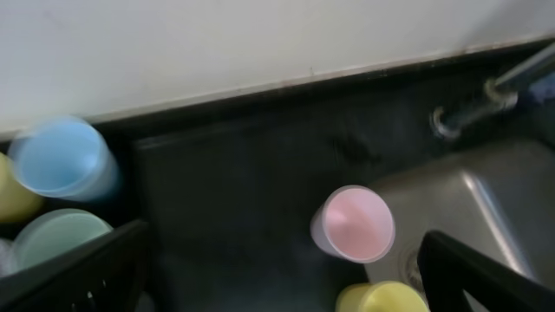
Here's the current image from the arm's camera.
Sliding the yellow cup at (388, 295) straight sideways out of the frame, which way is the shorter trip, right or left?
Right

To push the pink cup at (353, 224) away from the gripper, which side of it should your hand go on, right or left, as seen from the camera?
Left

